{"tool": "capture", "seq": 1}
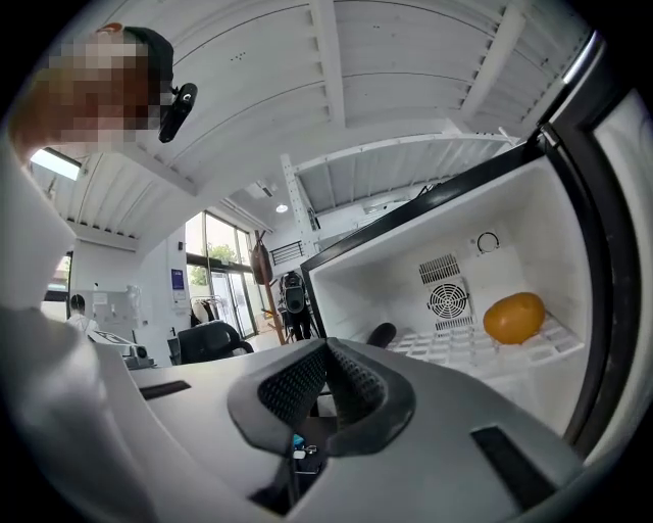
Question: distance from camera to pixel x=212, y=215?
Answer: around 14.5 ft

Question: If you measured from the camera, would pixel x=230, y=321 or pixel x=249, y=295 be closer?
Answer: pixel x=230, y=321

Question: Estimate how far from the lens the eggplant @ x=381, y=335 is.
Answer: around 1.0 ft

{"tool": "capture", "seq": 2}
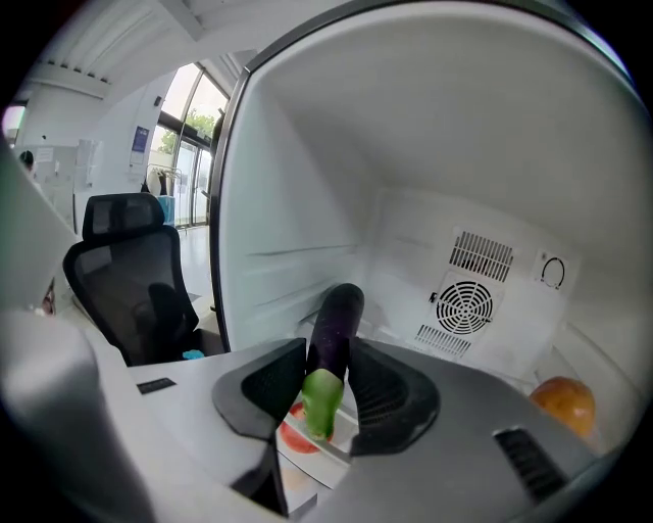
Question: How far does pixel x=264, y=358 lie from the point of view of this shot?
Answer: around 0.2 ft

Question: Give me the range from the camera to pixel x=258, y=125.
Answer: around 0.2 ft

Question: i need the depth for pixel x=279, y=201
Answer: around 0.3 ft

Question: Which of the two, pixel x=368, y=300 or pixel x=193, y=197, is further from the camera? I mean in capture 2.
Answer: pixel x=193, y=197

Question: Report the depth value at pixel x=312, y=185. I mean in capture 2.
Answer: around 0.4 ft

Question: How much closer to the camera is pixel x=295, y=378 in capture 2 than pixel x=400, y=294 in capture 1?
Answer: 0.9 ft

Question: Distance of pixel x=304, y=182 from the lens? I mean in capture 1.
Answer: around 2.9 ft

